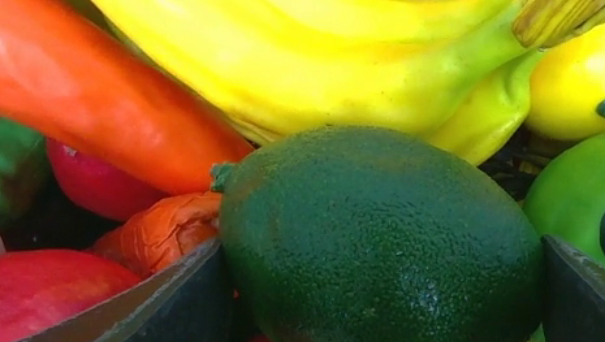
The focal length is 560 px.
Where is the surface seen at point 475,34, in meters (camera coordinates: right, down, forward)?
(0.045, -0.036, 0.143)

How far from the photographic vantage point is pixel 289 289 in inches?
4.48

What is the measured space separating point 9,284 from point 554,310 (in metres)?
0.121

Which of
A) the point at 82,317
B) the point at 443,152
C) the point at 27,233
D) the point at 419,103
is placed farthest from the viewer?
the point at 27,233

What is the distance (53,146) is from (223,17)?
9.7 cm

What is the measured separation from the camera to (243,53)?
6.59 inches

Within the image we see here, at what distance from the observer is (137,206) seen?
0.210 metres

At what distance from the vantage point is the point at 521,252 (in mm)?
116

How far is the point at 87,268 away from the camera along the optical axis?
0.143 m

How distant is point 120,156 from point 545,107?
5.16 inches

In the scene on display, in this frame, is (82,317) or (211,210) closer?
(82,317)

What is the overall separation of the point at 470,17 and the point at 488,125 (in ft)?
0.102

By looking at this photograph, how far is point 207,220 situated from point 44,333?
0.070 m

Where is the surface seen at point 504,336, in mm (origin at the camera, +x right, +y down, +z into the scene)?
(42, 34, 111)

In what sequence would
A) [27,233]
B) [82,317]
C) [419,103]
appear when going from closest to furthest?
[82,317] < [419,103] < [27,233]

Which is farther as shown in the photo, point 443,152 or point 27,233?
point 27,233

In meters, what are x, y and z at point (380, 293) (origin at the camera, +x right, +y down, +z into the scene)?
(0.015, 0.024, 0.107)

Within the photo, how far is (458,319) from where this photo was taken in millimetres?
107

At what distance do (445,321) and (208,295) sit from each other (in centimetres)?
5.3

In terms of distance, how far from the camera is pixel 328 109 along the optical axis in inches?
6.29

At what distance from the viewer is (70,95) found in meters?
0.174

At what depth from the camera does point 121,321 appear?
9.6cm

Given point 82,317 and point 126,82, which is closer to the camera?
point 82,317
